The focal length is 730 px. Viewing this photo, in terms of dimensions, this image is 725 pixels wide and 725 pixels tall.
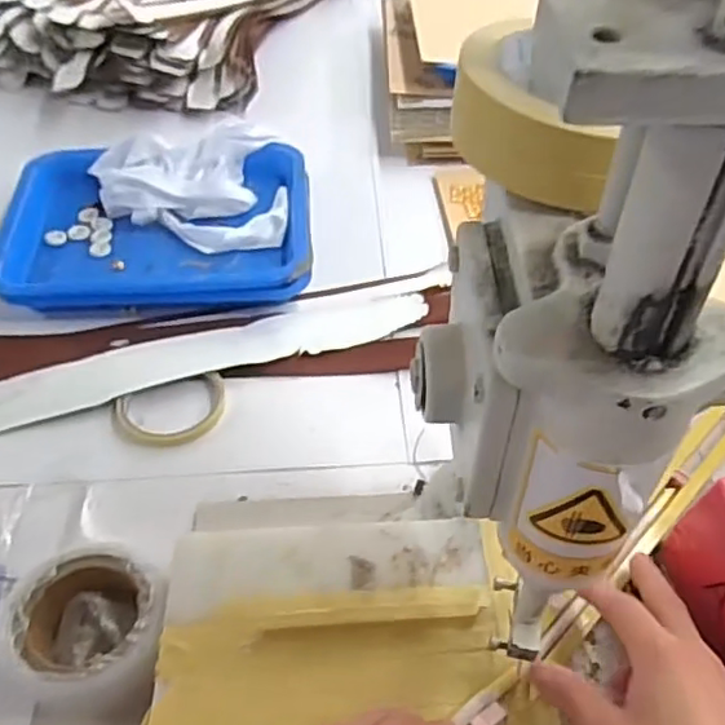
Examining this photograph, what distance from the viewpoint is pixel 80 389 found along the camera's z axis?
25.38 inches

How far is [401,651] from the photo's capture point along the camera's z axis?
42.8cm

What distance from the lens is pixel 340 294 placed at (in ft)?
2.337

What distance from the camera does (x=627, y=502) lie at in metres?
0.241

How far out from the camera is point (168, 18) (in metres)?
0.906

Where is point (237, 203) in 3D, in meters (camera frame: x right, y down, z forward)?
(-0.119, -0.152, 0.758)

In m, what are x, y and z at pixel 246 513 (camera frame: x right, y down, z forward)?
(-0.086, 0.119, 0.565)

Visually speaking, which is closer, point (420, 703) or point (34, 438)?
point (420, 703)

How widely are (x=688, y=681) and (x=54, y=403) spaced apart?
52.7cm

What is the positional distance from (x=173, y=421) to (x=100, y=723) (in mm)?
240

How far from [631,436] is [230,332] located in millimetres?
494

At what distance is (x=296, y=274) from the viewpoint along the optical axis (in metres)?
0.698

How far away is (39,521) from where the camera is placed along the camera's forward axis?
0.553m

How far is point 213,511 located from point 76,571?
0.348 ft

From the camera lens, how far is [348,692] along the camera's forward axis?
0.416 meters

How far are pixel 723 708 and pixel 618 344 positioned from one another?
22.0 centimetres

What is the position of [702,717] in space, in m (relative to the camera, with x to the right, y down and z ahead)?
(0.163, 0.171, 0.321)

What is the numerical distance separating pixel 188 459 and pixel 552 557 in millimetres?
374

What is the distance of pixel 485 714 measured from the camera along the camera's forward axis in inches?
15.61
